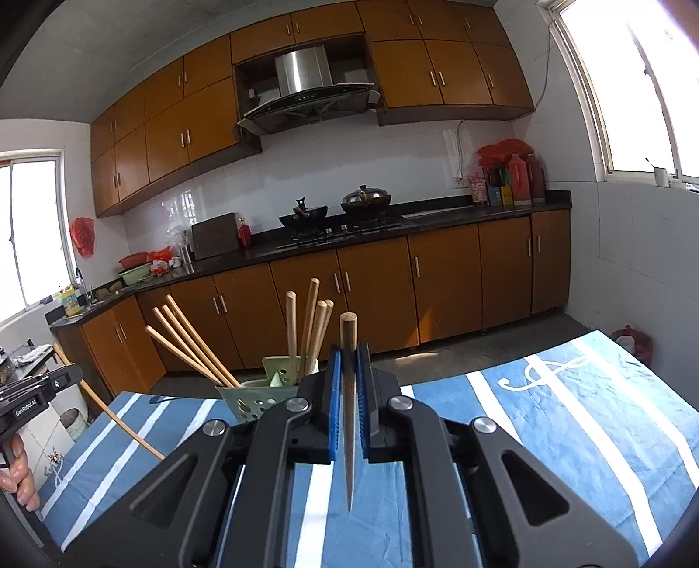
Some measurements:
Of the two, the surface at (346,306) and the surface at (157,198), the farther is the surface at (157,198).
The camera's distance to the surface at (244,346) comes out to 5.2 feet.
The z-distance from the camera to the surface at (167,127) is 4.4 feet.
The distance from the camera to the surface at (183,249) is 6.2 feet.
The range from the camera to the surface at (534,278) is 4.6 feet.
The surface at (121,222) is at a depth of 6.2 feet.
